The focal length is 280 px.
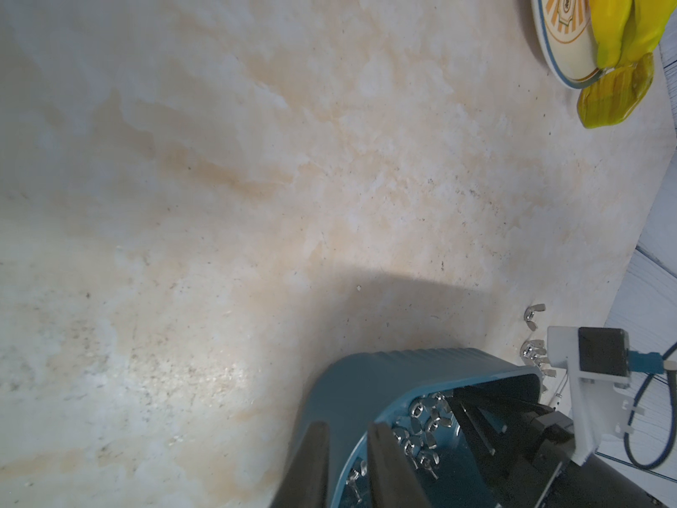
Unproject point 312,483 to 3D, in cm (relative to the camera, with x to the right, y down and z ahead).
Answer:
(-0.6, 4.8, 6.2)

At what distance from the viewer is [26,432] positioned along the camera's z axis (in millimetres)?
118

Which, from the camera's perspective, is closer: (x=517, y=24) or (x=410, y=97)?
(x=410, y=97)

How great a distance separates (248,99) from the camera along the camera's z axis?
138 mm

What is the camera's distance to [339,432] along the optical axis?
150mm

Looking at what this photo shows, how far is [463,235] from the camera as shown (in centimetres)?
25.4

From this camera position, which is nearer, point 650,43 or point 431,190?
point 431,190

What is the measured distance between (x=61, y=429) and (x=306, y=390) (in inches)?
4.93

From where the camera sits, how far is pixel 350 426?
147 mm

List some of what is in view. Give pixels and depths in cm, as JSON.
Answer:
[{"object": "storage box", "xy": [364, 387], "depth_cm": 16.8}]

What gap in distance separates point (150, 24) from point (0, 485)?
189 mm

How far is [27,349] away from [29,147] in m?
0.074

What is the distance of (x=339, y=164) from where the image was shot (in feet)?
0.562

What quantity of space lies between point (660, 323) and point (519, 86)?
0.624 meters

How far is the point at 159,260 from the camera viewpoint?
13.1 cm

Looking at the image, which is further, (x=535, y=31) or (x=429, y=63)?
(x=535, y=31)

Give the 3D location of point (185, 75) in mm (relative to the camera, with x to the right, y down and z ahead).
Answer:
(-65, -71, 123)

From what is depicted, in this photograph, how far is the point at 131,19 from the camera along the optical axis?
0.110 meters
